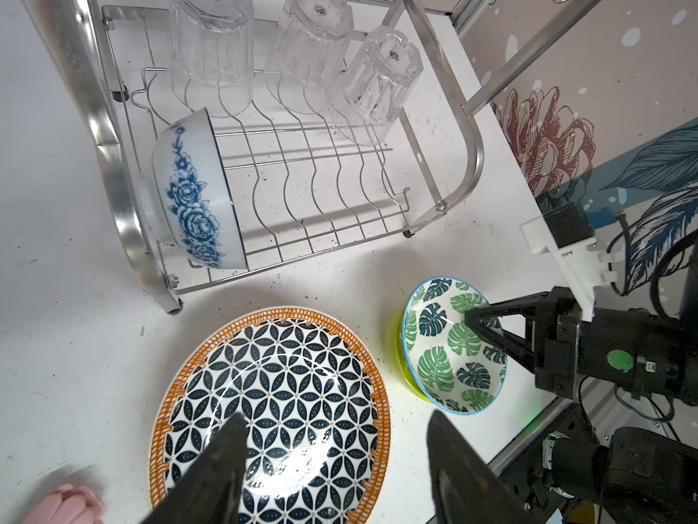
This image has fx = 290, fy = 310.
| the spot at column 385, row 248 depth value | 407 millimetres |
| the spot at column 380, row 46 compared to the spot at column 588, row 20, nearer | The spot at column 380, row 46 |
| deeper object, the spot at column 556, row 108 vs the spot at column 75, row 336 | The spot at column 556, row 108 |
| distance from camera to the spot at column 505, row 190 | 563 millimetres |
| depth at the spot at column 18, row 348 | 226 millimetres |
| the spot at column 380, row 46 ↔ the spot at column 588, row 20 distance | 477 millimetres |
